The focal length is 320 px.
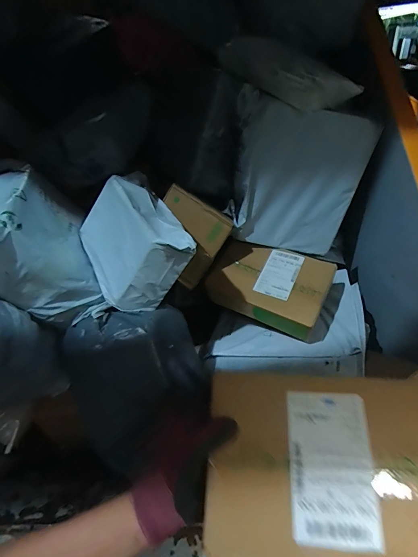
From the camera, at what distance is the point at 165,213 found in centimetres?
63.6

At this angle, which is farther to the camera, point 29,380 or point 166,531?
point 29,380

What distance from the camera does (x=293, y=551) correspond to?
28.7 cm

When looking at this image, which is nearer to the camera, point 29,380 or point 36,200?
point 29,380

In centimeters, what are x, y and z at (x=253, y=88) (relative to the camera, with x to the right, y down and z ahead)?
(8.2, -34.9, 59.5)

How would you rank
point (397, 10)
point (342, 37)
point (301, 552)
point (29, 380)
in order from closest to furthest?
1. point (301, 552)
2. point (29, 380)
3. point (342, 37)
4. point (397, 10)

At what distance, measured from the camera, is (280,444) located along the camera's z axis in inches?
12.68

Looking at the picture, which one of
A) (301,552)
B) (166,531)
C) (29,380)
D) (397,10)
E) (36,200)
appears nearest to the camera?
(301,552)

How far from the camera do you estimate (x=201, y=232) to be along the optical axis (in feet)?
2.21

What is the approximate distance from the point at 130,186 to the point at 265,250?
325 millimetres

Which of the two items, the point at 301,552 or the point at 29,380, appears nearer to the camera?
the point at 301,552

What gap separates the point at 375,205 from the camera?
2.397ft

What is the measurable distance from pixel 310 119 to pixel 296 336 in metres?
0.42

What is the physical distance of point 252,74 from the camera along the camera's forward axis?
59.4cm

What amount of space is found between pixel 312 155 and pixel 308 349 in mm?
388

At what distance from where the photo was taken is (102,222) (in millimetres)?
637

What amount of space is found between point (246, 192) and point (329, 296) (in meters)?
0.32

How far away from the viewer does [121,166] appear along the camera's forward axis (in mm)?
796

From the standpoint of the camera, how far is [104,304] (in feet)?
1.93

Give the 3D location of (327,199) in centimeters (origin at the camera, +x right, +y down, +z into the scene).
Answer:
(24.9, -16.7, 68.2)

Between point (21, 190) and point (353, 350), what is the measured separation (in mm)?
667

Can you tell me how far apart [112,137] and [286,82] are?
39.1 cm

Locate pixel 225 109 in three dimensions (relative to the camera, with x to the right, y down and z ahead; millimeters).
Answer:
(31, -326, 625)
